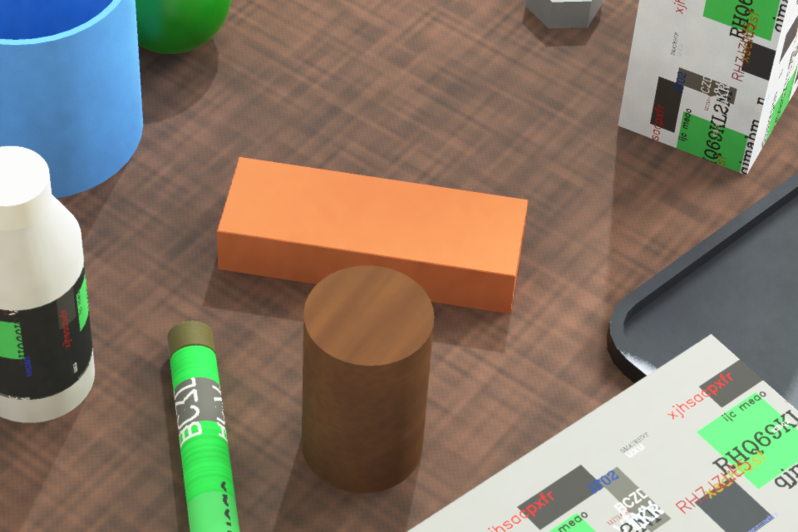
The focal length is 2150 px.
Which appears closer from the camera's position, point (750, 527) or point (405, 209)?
point (750, 527)

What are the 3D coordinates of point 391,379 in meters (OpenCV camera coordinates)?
(-0.003, 0.042, 0.787)

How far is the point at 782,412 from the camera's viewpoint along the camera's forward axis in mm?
788

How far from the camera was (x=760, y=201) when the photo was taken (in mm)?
936

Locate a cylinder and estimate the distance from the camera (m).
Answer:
(365,377), 0.783 m

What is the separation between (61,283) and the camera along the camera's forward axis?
80.2 cm

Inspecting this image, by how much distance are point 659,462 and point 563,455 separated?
0.035 metres

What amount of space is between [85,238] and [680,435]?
284 mm

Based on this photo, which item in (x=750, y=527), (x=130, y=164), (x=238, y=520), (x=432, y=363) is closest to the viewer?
(x=750, y=527)

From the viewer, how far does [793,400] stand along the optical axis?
0.874 meters

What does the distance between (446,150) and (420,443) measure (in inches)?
6.84

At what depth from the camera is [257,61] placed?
39.18 inches

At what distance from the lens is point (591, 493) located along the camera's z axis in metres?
0.761

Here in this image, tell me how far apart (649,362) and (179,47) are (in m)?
0.264

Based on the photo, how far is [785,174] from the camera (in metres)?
0.962

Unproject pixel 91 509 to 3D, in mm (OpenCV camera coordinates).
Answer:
(-119, 94, 827)

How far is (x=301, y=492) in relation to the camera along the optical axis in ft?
2.745

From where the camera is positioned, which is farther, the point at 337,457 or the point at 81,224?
the point at 81,224
